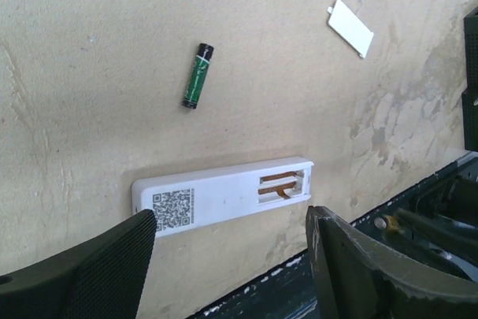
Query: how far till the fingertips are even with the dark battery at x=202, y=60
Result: Approximately 11.3 centimetres.
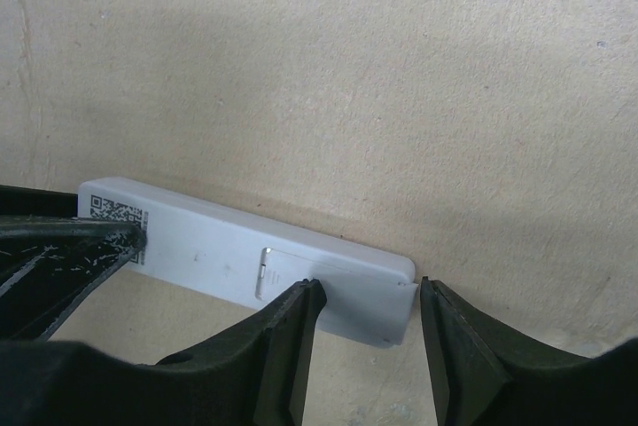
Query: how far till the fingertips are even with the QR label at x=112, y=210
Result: Approximately 3.1 centimetres.
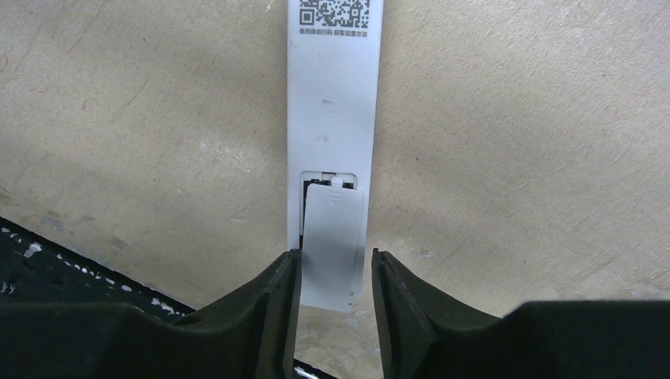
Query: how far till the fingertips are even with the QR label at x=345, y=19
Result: Approximately 4.9 centimetres.
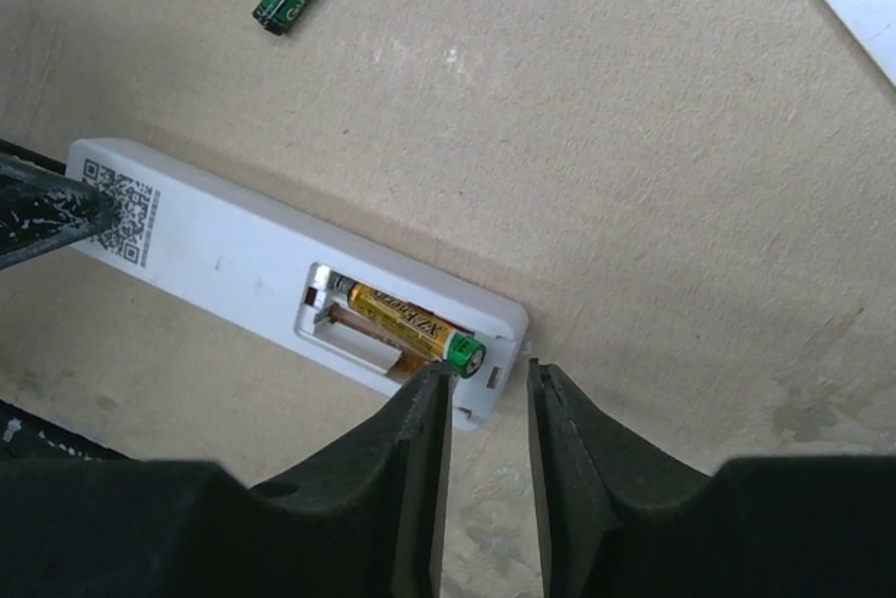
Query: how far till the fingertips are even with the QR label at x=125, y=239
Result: Approximately 5.2 centimetres.
